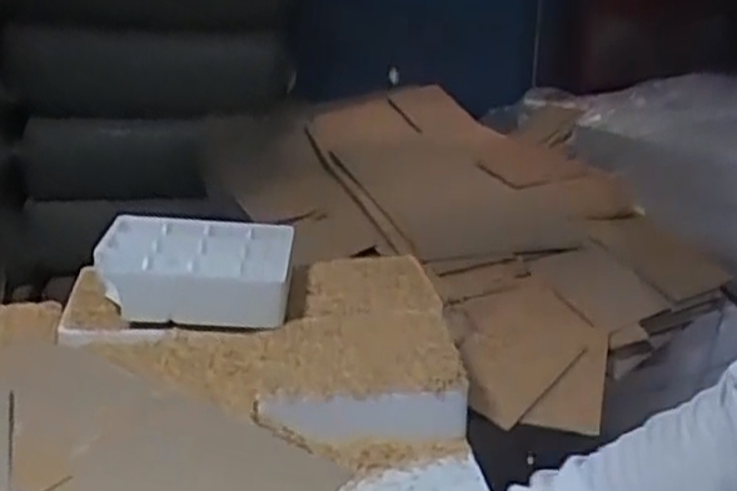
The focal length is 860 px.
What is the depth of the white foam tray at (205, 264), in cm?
118.8
